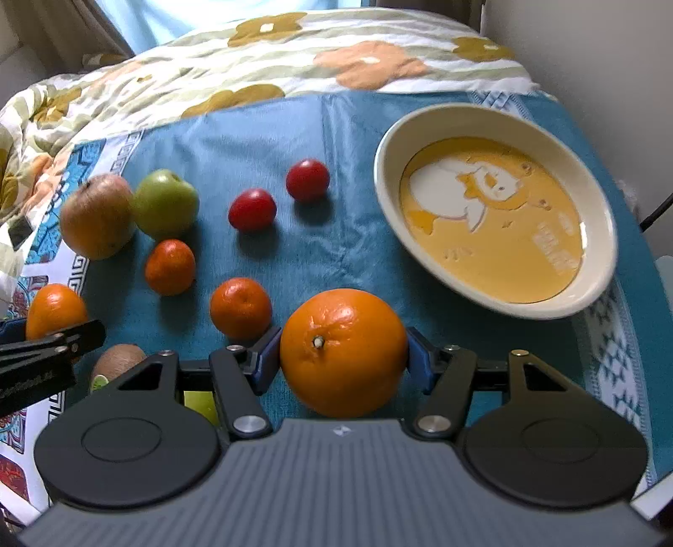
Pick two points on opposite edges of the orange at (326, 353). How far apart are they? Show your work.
Real span ≈ 5.1 cm
Edges: (280, 353), (407, 353)
Span in pixels = 407 - 280 = 127 px
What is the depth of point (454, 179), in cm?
23.7
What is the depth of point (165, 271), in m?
0.181
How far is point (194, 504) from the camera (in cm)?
3.3
